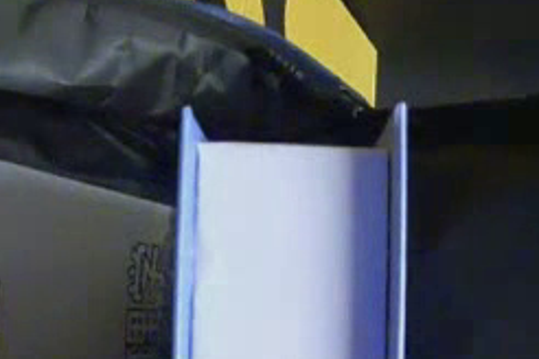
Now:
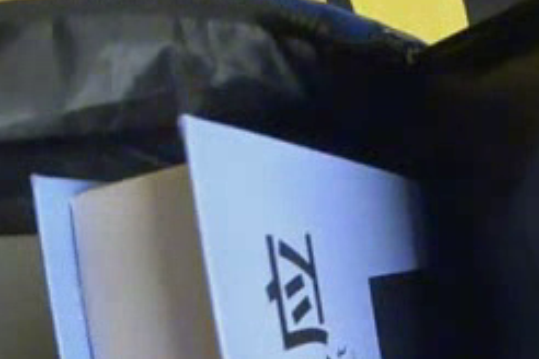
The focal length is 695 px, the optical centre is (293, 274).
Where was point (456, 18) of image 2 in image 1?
[371, 74]
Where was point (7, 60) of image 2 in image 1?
[43, 26]
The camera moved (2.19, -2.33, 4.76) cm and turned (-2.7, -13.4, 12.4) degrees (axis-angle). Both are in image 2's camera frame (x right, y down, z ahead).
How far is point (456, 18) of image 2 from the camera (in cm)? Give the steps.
Match in image 1: (371, 74)
Lens distortion: too large to triangulate
Estimated depth ≈ 51.8 cm
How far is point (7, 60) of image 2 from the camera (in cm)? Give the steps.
Match in image 1: (43, 26)
Lens distortion: too large to triangulate
Estimated depth ≈ 18.0 cm
